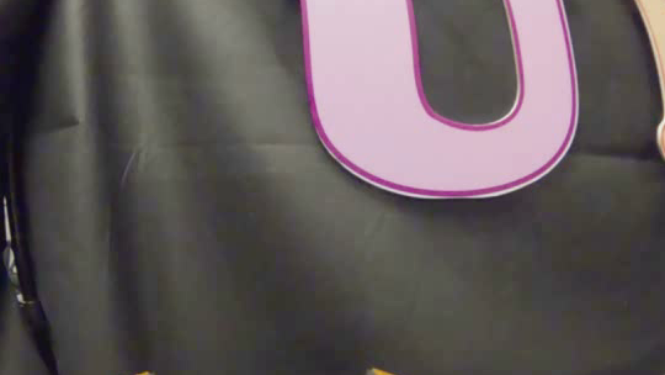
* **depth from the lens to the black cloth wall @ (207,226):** 33.7 cm.
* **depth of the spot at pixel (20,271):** 28.2 cm.
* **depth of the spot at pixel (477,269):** 35.3 cm.
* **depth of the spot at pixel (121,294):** 31.3 cm.
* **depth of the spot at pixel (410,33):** 34.3 cm.
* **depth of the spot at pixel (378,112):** 34.7 cm.
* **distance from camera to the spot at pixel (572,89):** 34.3 cm.
